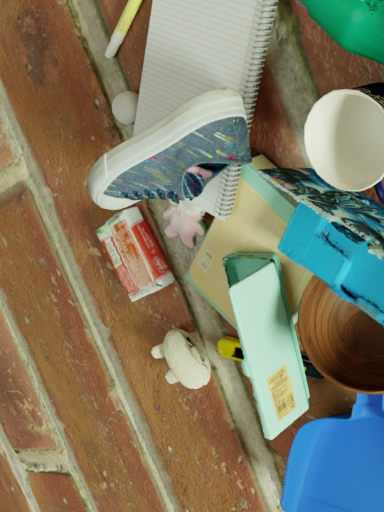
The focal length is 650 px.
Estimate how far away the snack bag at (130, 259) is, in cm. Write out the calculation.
Edges: (114, 214), (155, 292)
Physical size ≈ 11.9 cm
Size in pixels = √((155 - 114)² + (292 - 214)²) = 88 px
Depth = focal length × physical size / size in pixels = 650 × 11.9 / 88 = 87.9 cm
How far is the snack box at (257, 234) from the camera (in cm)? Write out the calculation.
Edges: (262, 156), (232, 325)
Physical size ≈ 19.5 cm
Size in pixels = √((262 - 232)² + (325 - 156)²) = 172 px
Depth = focal length × physical size / size in pixels = 650 × 19.5 / 172 = 73.7 cm
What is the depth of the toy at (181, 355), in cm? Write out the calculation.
Edges: (167, 332), (199, 388)
Physical size ≈ 8.7 cm
Size in pixels = √((199 - 167)² + (388 - 332)²) = 64 px
Depth = focal length × physical size / size in pixels = 650 × 8.7 / 64 = 88.4 cm
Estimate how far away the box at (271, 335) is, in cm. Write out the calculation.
Edges: (233, 253), (276, 438)
Physical size ≈ 20.4 cm
Size in pixels = √((276 - 233)² + (438 - 253)²) = 190 px
Depth = focal length × physical size / size in pixels = 650 × 20.4 / 190 = 69.8 cm
